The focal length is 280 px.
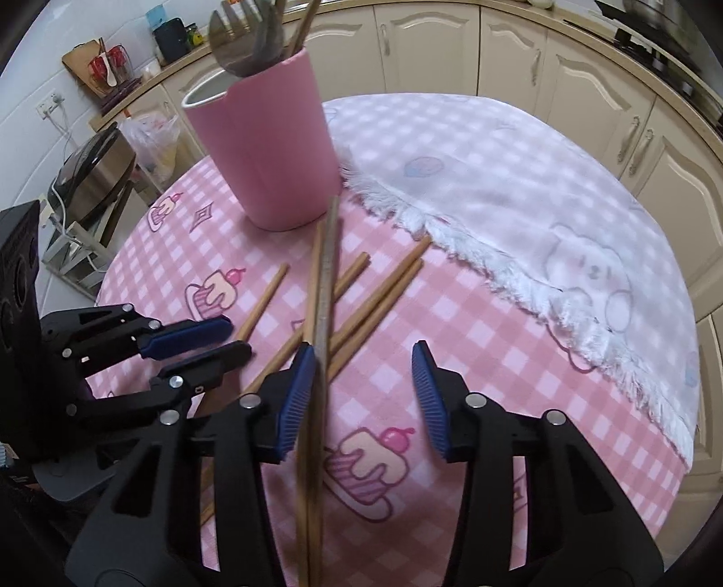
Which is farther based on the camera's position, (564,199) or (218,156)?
(564,199)

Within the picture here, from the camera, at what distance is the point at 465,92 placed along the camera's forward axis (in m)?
1.000

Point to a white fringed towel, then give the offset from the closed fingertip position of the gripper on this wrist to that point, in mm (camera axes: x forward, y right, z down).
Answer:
[497, 190], offset (47, 93, -99)

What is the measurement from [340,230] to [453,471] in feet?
0.514

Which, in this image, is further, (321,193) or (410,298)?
(321,193)

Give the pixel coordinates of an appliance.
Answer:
(91,176)

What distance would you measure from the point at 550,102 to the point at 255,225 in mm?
915

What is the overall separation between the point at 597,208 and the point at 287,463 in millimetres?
272

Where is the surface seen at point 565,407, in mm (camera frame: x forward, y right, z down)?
(106, 106, 68)

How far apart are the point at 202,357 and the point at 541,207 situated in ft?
0.753

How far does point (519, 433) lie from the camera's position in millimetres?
62

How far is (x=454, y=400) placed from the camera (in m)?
0.078

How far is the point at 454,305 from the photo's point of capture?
0.146 m

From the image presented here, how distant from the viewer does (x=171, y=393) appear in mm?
94

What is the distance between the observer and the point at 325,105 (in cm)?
27.7

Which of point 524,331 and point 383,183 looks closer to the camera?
point 524,331

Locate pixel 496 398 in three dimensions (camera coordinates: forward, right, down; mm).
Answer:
(118, 66, 60)

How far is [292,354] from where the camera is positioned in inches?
5.79

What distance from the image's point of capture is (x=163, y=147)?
2.707ft
